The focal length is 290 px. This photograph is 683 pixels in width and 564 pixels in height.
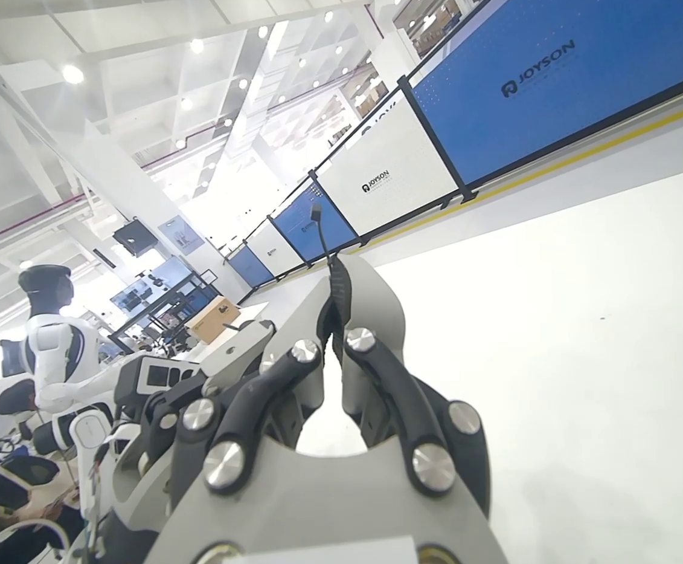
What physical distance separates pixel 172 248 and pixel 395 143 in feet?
12.113

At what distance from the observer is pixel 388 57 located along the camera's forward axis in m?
6.432

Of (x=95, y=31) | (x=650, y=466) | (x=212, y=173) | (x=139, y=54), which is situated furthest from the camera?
(x=212, y=173)

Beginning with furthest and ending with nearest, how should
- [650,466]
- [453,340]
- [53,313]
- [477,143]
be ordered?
[477,143]
[53,313]
[453,340]
[650,466]

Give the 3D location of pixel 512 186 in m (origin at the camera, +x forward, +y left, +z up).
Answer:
(1.855, -1.171, 0.653)

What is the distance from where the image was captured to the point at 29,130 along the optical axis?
11.905 ft

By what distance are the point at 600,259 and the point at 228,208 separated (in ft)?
23.546

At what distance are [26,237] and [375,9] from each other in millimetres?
8849

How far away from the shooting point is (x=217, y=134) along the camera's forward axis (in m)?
6.547

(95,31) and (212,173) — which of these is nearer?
(95,31)

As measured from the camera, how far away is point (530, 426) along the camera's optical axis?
210 millimetres

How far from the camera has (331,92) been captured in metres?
7.075

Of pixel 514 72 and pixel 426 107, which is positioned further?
pixel 426 107

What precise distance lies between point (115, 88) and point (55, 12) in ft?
3.667

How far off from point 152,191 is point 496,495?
518.2cm

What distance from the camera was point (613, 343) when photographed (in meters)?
0.218

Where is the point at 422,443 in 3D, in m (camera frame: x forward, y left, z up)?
(0.068, -0.021, -0.040)

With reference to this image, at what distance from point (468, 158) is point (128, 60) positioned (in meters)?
5.593

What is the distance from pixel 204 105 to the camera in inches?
230.37

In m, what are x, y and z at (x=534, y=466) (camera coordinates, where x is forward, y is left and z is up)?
(0.189, -0.133, -0.127)

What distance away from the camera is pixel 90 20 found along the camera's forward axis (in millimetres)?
3549

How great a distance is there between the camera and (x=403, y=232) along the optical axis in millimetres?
2548

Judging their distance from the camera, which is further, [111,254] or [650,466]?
[111,254]
